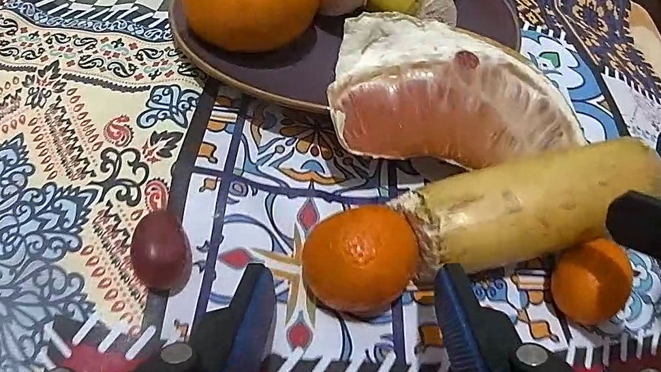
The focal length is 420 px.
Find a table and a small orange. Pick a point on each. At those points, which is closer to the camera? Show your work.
Table: pixel (16, 111), depth ~ 14.7 cm
Small orange: pixel (360, 259), depth ~ 11.8 cm
Depths: 11.8 < 14.7
Closer to the camera: small orange
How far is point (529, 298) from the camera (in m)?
0.144
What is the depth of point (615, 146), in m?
0.136
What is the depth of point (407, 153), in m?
0.150
